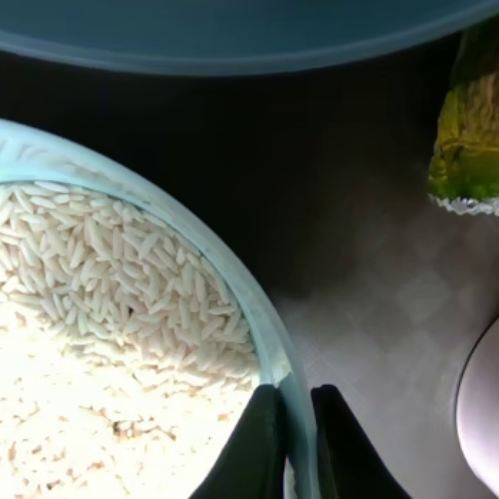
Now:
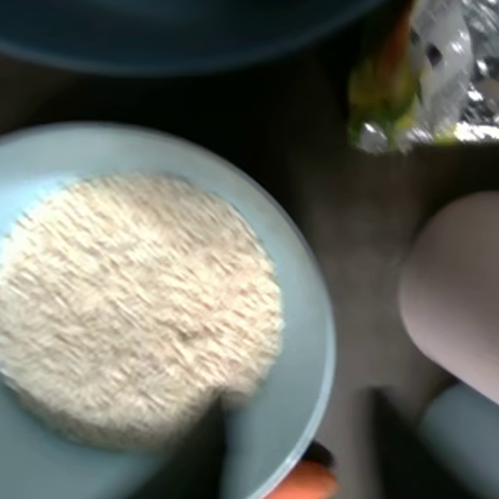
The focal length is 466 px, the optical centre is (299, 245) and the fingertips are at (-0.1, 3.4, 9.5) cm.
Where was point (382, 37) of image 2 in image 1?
out of view
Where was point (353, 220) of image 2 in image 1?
[411, 295]
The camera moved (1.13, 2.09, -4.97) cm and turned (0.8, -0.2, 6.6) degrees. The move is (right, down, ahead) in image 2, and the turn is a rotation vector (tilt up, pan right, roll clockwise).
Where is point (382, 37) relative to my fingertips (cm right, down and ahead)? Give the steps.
In image 1: out of view, so can't triangulate
Depth ~ 12.6 cm
Right of the camera = (x - centre x) * depth / focal length = (382 - 299) * 12.6 / 466 = 2.2 cm
Down from the camera = (y - centre y) * depth / focal length = (37 - 245) * 12.6 / 466 = -5.6 cm
Offset = (right, down, depth) - fingertips = (2.2, -5.6, 12.6) - (-0.1, 3.4, 9.5) = (2.3, -9.0, 3.1) cm
Between the fingers? no
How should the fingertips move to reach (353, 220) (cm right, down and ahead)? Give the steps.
In image 1: (411, 295)
Lens distortion: small
Without the rotation = (411, 295) rotated by (-0.8, 0.2, -6.6) degrees = (418, 288)
Shift in y = 288 - 220 = 68 px
Pixels from centre = 288 - 245 = 43 px
Depth = (focal length * move down - pixels from centre * move ahead) / shift = (466 * 2.09 - 43 * (-4.97)) / 68 = (973.94 - (-213.71)) / 68 = 1187.65 / 68 = 17.5 cm
Right of the camera = (x - centre x) * depth / focal length = (353 - 299) * 17.5 / 466 = 2.0 cm
Down from the camera = (y - centre y) * depth / focal length = (220 - 245) * 17.5 / 466 = -0.9 cm
Offset = (right, down, depth) - fingertips = (2.0, -0.9, 17.5) - (-0.1, 3.4, 9.5) = (2.1, -4.3, 8.0) cm
Between the fingers? no
